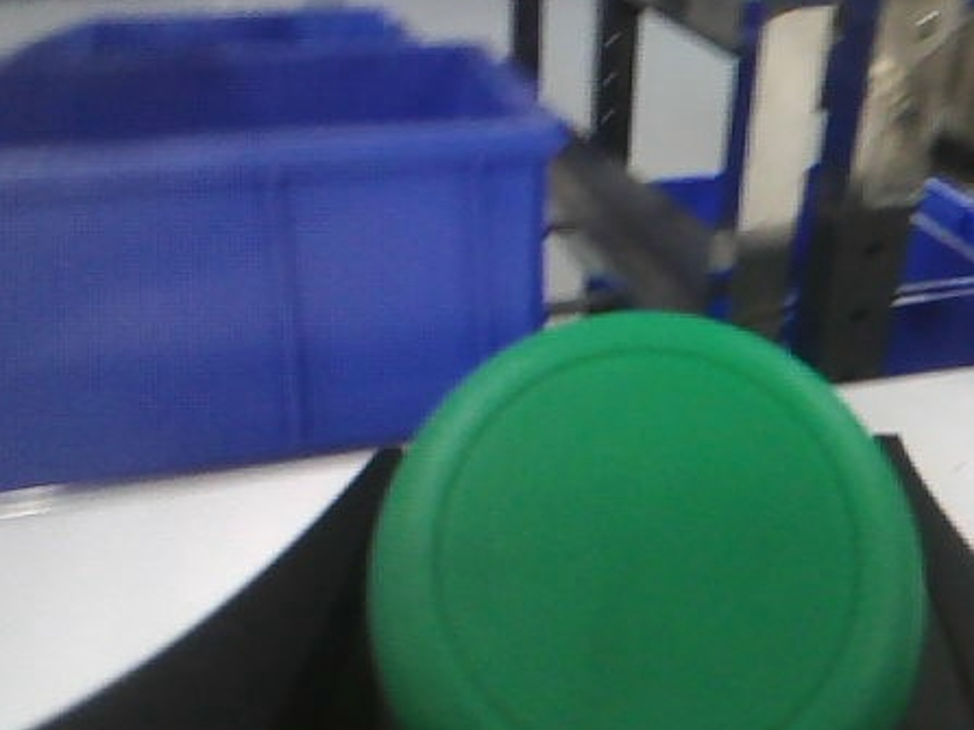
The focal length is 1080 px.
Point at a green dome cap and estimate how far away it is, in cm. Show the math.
Pixel: (648, 567)
Edge pixels: (371, 561), (922, 561)
Span in the image = 922 - 371 = 551 px
Actual span ≈ 4.0 cm
Depth = focal length × actual span / span in the image = 1080 × 4.0 / 551 = 7.8 cm
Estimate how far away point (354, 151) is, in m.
0.52
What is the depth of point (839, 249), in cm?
68.2
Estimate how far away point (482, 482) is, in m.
0.08
